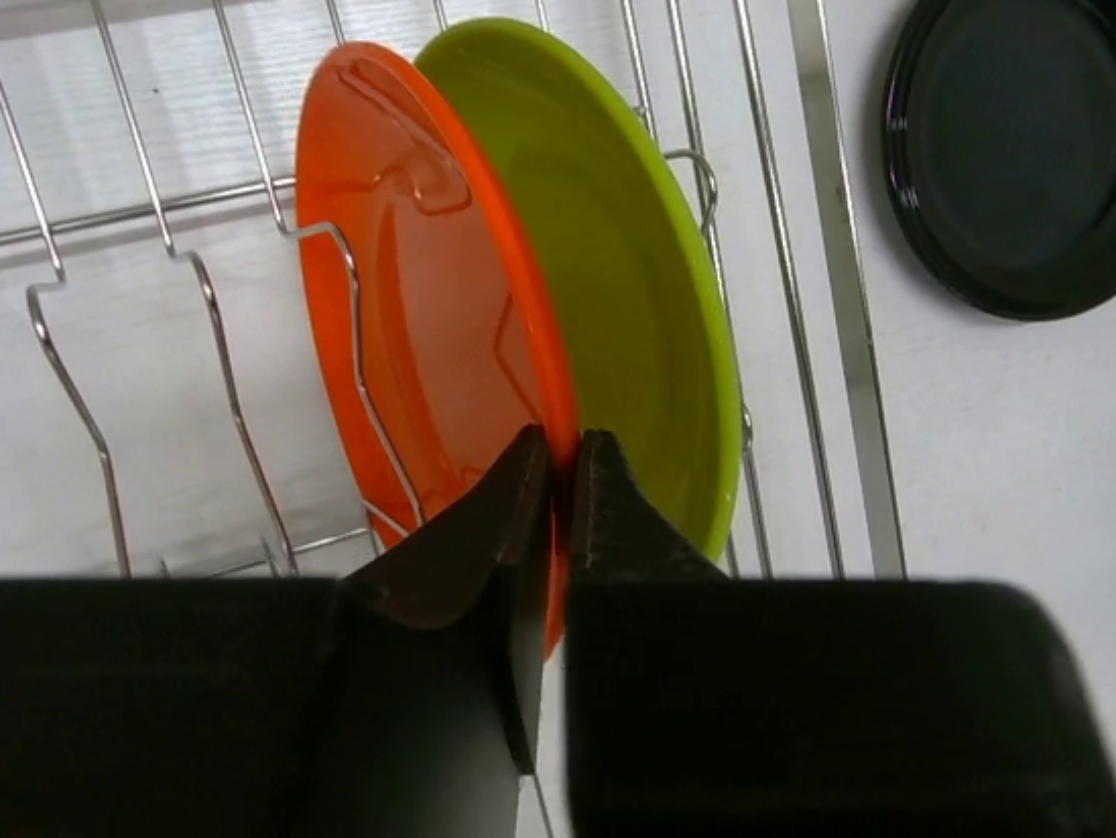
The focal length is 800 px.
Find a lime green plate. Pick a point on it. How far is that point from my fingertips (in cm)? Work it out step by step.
Where the fingertips would meet: pixel (567, 447), depth ~ 14.9 cm
Lime green plate: pixel (592, 186), depth ~ 17.0 cm
Forward = object depth - fingertip depth = 17.0 - 14.9 = 2.1 cm
Right of the fingertips ~ 0.4 cm
Down from the fingertips ~ -5.3 cm
Total distance = sqrt(forward**2 + right**2 + down**2) = sqrt(2.1**2 + 0.4**2 + (-5.3)**2) = 5.7 cm
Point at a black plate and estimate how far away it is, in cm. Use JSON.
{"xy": [1047, 100], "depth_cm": 31.6}
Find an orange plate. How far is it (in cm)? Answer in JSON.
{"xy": [464, 358], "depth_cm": 19.0}
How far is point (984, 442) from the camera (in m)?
0.340
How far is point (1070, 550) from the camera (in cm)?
36.1
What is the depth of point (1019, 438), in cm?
34.4
